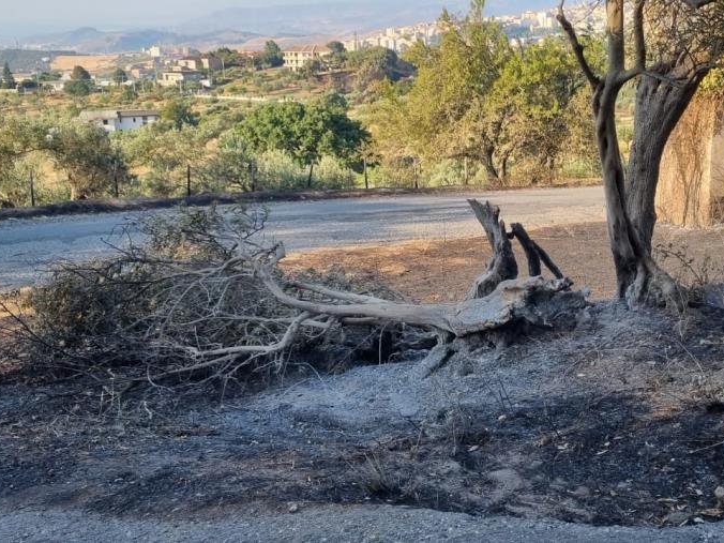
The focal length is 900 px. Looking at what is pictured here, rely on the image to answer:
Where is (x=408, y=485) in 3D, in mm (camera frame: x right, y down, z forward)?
(259, 1188, 5009)

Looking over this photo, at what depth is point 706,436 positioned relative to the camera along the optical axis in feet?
17.7

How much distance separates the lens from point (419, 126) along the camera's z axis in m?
28.9

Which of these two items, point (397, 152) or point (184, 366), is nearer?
point (184, 366)

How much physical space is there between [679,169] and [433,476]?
1338 centimetres

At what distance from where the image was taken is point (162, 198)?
70.9 feet

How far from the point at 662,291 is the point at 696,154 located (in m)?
9.98

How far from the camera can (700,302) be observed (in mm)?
7705

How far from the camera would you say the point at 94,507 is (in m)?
4.96

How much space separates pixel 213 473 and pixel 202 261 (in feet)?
13.0

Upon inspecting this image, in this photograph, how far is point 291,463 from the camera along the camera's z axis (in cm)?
560

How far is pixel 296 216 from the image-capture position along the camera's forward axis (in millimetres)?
20392

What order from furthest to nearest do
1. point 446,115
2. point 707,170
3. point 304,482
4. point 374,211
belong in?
point 446,115, point 374,211, point 707,170, point 304,482

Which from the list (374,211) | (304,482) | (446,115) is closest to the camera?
(304,482)

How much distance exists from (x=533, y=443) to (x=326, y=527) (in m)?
1.86

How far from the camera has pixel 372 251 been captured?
16194 millimetres

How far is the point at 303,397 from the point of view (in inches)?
303

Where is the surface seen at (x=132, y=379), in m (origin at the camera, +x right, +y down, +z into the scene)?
(-1.96, 0.92, 7.82)

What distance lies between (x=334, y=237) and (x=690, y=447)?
42.2 feet

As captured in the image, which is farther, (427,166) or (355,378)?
(427,166)

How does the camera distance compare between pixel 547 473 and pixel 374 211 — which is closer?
pixel 547 473

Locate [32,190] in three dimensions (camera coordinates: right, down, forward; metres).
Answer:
(-7.84, -1.94, 21.91)

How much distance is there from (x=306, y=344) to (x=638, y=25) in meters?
4.08
